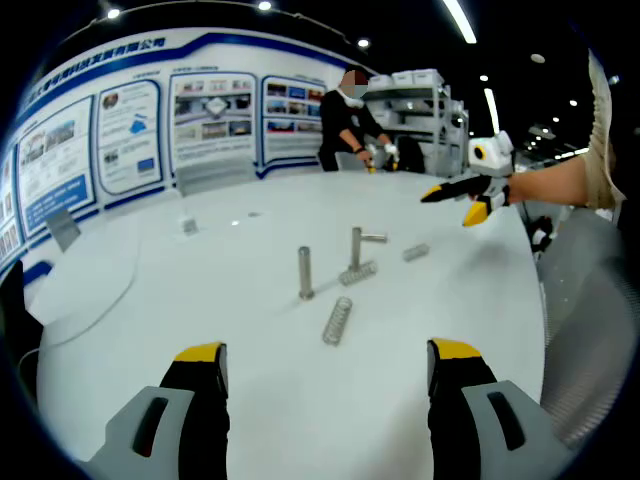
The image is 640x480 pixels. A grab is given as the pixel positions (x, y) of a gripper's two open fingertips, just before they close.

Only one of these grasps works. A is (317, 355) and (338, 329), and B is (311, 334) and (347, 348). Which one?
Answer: B

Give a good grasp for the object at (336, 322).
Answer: [[325, 316], [353, 321]]

